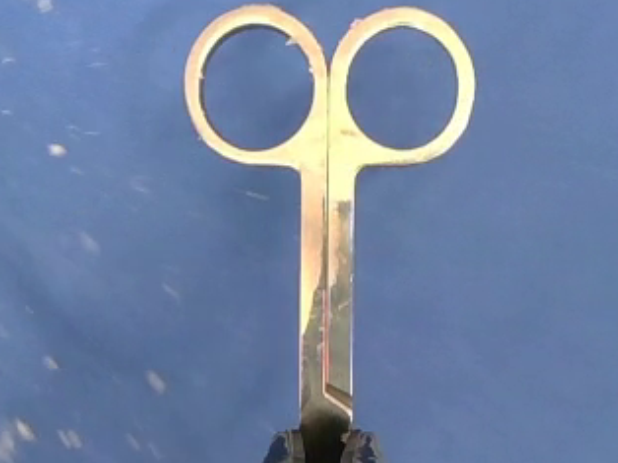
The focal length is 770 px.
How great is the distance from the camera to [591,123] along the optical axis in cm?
18.8

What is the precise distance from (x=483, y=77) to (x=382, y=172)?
33 millimetres

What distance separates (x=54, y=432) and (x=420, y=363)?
0.089 meters

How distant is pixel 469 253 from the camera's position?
187 millimetres

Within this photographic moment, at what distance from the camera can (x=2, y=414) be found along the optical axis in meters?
0.178

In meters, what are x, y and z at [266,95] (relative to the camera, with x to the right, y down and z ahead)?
(-0.009, -0.030, 0.179)

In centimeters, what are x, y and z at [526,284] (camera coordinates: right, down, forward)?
(5.5, 1.3, 19.0)

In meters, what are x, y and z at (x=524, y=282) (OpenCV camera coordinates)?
(0.054, 0.013, 0.190)

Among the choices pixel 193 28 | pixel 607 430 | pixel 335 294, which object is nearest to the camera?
pixel 335 294

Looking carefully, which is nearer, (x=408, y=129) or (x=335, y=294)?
(x=335, y=294)

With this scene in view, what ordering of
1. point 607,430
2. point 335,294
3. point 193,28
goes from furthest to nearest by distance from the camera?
1. point 607,430
2. point 193,28
3. point 335,294

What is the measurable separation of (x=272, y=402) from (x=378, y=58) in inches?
3.36

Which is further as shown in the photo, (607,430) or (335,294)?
(607,430)

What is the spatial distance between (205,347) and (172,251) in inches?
0.94

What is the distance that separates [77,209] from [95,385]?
40mm

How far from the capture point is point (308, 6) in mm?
178

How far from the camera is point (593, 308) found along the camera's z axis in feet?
0.632

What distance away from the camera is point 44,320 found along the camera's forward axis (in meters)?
0.177

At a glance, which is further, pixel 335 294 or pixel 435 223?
pixel 435 223

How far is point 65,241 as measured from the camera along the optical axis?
177 millimetres

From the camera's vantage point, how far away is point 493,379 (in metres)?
0.191

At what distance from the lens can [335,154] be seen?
0.465 feet

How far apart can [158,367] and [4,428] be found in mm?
37
